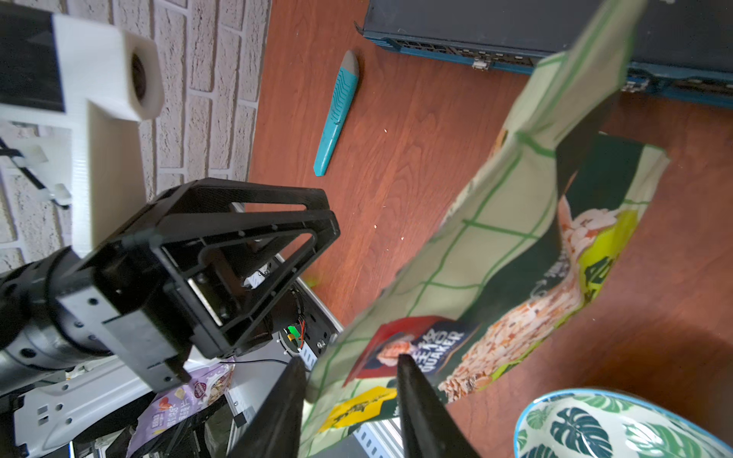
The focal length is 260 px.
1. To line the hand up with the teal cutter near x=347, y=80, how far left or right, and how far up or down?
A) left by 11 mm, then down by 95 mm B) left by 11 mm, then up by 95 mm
B)
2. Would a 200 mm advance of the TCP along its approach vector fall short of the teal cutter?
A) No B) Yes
B)
